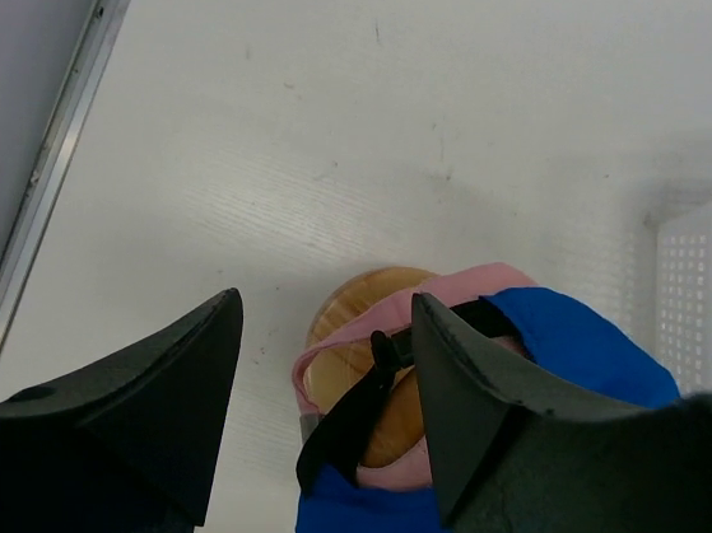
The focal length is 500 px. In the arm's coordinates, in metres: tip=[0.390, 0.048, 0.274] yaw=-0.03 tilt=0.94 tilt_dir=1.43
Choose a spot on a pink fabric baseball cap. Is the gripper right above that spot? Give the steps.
Pink fabric baseball cap: pixel (482, 286)
Going straight down, the gripper lands at: (296, 278)
Gap right in the picture ≈ 0.074 m
Gap up in the picture ≈ 0.002 m
Picture right, in the arm's axes = (cos(yaw), sin(yaw)) = (cos(-0.03), sin(-0.03)) = (1.000, -0.030)
Picture up, in the arm's axes = (-sin(yaw), cos(yaw)) = (0.030, 1.000)
Move = gap right · picture right + gap up · picture up = 0.074 · (1.000, -0.030) + 0.002 · (0.030, 1.000) = (0.074, 0.000) m
New position = tip + move = (0.390, 0.048) + (0.074, 0.000) = (0.464, 0.048) m
Distance to move = √(0.074² + 0.000²) = 0.074 m
Lined up (within 0.02 m)? 0.074 ≥ 0.02, so no
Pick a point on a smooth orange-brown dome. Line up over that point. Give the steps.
Smooth orange-brown dome: pixel (350, 291)
Going straight down, the gripper lands at: (296, 278)
Gap right in the picture ≈ 0.042 m
Gap up in the picture ≈ -0.010 m
Picture right, in the arm's axes = (cos(yaw), sin(yaw)) = (cos(-0.03), sin(-0.03)) = (1.000, -0.030)
Picture up, in the arm's axes = (-sin(yaw), cos(yaw)) = (0.030, 1.000)
Move = gap right · picture right + gap up · picture up = 0.042 · (1.000, -0.030) + (-0.010) · (0.030, 1.000) = (0.042, -0.011) m
New position = tip + move = (0.390, 0.048) + (0.042, -0.011) = (0.432, 0.037) m
Distance to move = √(0.042² + (-0.011)²) = 0.043 m
Lined up before moving (within 0.02 m)? 0.043 ≥ 0.02, so no
